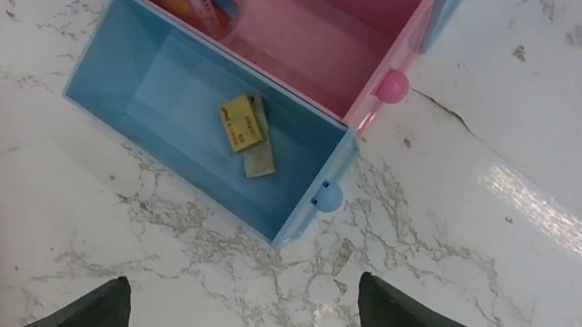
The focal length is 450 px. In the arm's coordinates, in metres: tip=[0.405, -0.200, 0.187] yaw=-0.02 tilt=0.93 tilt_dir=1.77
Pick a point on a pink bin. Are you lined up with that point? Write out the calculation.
Pink bin: pixel (331, 28)
Going straight down, the gripper lands at: (315, 261)
Gap right in the picture ≈ 0.014 m
Gap up in the picture ≈ 0.156 m
Picture right, in the arm's axes = (cos(yaw), sin(yaw)) = (cos(-0.02), sin(-0.02)) = (1.000, -0.020)
Picture up, in the arm's axes = (-sin(yaw), cos(yaw)) = (0.020, 1.000)
Move = gap right × picture right + gap up × picture up = 0.014 × (1.000, -0.020) + 0.156 × (0.020, 1.000) = (0.017, 0.156) m
New position = tip + move = (0.405, -0.200) + (0.017, 0.156) = (0.422, -0.044) m
Length of the move = √(0.017² + 0.156²) = 0.157 m
Lined up (within 0.02 m)? 0.157 ≥ 0.02, so no
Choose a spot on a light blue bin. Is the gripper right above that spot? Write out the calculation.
Light blue bin: pixel (150, 79)
Going straight down, the gripper lands at: (315, 261)
Gap right in the picture ≈ -0.120 m
Gap up in the picture ≈ 0.136 m
Picture right, in the arm's axes = (cos(yaw), sin(yaw)) = (cos(-0.02), sin(-0.02)) = (1.000, -0.020)
Picture up, in the arm's axes = (-sin(yaw), cos(yaw)) = (0.020, 1.000)
Move = gap right × picture right + gap up × picture up = -0.120 × (1.000, -0.020) + 0.136 × (0.020, 1.000) = (-0.117, 0.138) m
New position = tip + move = (0.405, -0.200) + (-0.117, 0.138) = (0.288, -0.062) m
Length of the move = √((-0.117)² + 0.138²) = 0.181 m
Lined up (within 0.02 m)? 0.181 ≥ 0.02, so no
